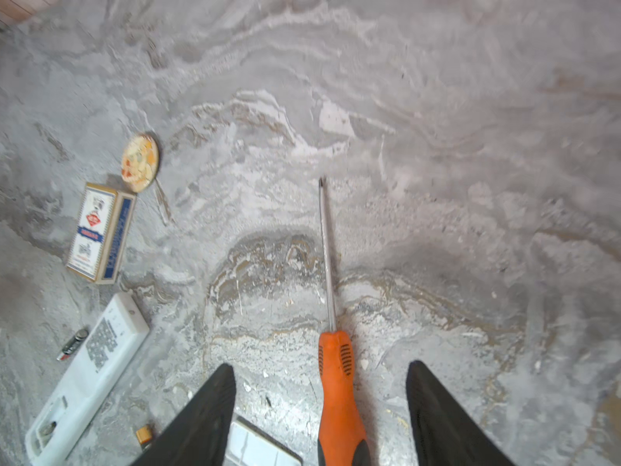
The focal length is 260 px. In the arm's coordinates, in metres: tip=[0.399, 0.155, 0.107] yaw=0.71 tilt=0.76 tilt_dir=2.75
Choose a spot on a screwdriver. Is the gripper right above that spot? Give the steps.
Screwdriver: at (342, 435)
Going straight down, the gripper lands at: (366, 335)
Gap right in the image ~ -0.011 m
Gap up in the image ~ -0.047 m
Image right, in the arm's axes = (cos(yaw), sin(yaw)) = (cos(0.71), sin(0.71)) = (0.758, 0.652)
Image up, in the arm's axes = (-sin(yaw), cos(yaw)) = (-0.652, 0.758)
Move = gap right * image right + gap up * image up = -0.011 * (0.758, 0.652) + (-0.047) * (-0.652, 0.758) = (0.022, -0.043) m
Goal = tip + move = (0.399, 0.155) + (0.022, -0.043) = (0.421, 0.112) m
Length of the move = sqrt(0.022**2 + (-0.043)**2) = 0.048 m
Lined up (within 0.02 m)? 0.048 >= 0.02, so no
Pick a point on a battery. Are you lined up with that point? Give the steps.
Battery: at (80, 335)
Going straight down, the gripper lands at: (366, 335)
Gap right in the image ~ -0.304 m
Gap up in the image ~ -0.018 m
Image right, in the arm's axes = (cos(yaw), sin(yaw)) = (cos(0.71), sin(0.71)) = (0.758, 0.652)
Image up, in the arm's axes = (-sin(yaw), cos(yaw)) = (-0.652, 0.758)
Move = gap right * image right + gap up * image up = -0.304 * (0.758, 0.652) + (-0.018) * (-0.652, 0.758) = (-0.219, -0.212) m
Goal = tip + move = (0.399, 0.155) + (-0.219, -0.212) = (0.180, -0.057) m
Length of the move = sqrt((-0.219)**2 + (-0.212)**2) = 0.305 m
Lined up (within 0.02 m)? 0.305 >= 0.02, so no
